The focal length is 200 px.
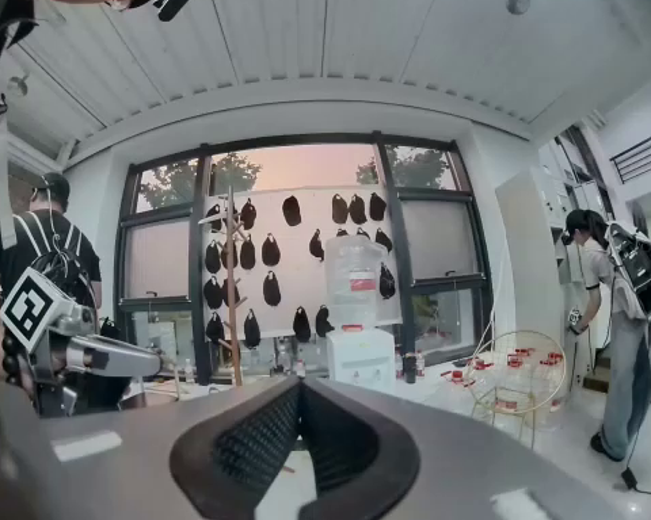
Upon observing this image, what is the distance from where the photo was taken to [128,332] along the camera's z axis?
1394 mm

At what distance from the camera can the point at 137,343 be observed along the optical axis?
1395mm

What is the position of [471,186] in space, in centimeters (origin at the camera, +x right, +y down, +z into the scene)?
(151.7, -78.4, 188.9)

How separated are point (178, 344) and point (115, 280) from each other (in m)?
0.927

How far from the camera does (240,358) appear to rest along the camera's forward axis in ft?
4.856

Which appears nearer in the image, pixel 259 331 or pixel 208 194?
pixel 259 331

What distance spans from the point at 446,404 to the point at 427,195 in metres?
1.681

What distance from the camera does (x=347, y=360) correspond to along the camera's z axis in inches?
35.19

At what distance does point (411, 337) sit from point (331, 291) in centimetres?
95.5

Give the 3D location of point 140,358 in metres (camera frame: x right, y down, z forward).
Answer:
(-0.167, 0.087, 0.131)

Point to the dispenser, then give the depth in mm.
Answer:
[361, 358], 903 mm

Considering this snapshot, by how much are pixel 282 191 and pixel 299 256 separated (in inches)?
24.03

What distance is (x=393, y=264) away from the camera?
1.711 meters

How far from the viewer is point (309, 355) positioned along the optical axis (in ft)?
5.061

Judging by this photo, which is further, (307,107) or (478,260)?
(478,260)

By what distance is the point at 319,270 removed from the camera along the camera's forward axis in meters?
1.656

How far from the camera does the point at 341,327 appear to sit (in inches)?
40.23

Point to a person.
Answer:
(619, 331)

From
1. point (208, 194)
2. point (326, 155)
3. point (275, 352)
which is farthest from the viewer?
point (326, 155)
